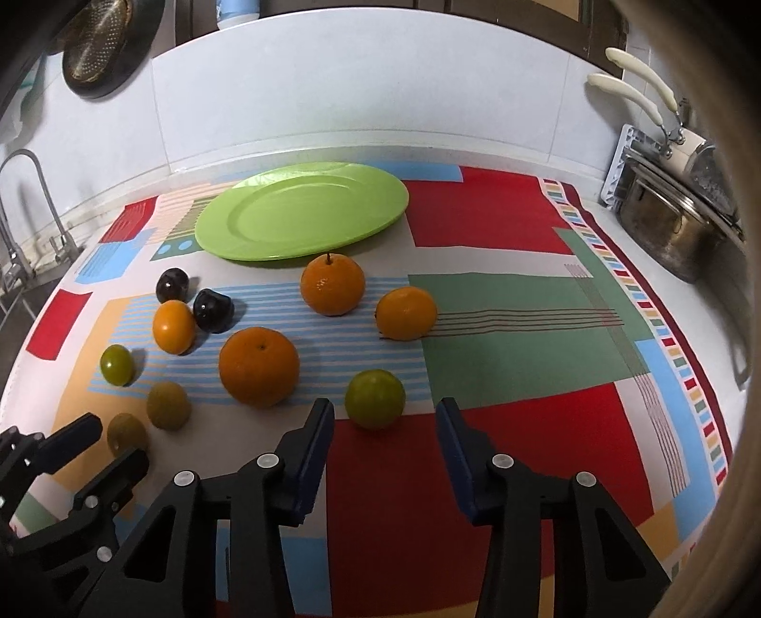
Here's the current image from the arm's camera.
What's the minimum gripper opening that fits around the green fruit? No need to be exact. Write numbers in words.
One inch.
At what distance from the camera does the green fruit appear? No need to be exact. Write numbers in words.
Five inches.
